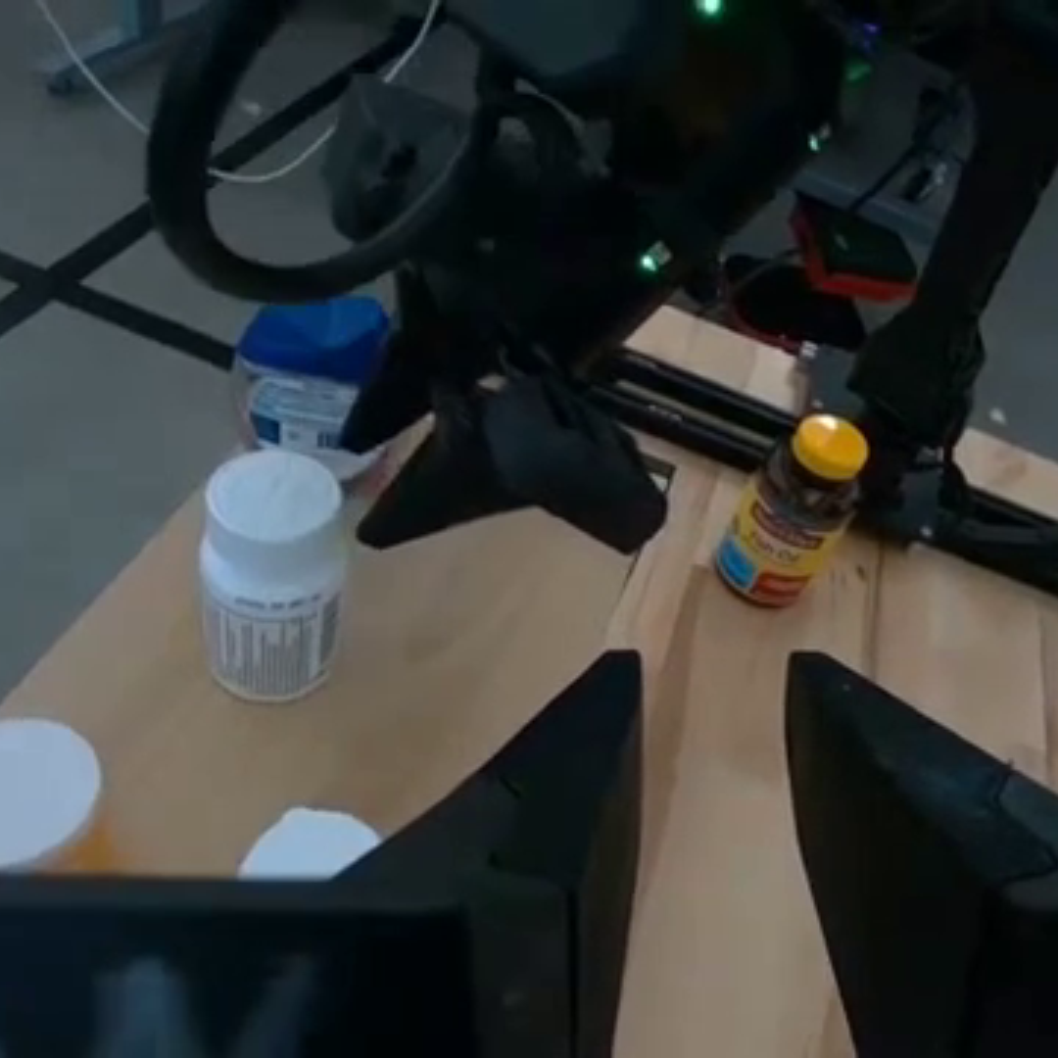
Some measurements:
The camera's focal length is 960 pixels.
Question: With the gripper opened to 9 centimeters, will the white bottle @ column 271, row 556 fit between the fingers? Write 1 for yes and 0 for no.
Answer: 1

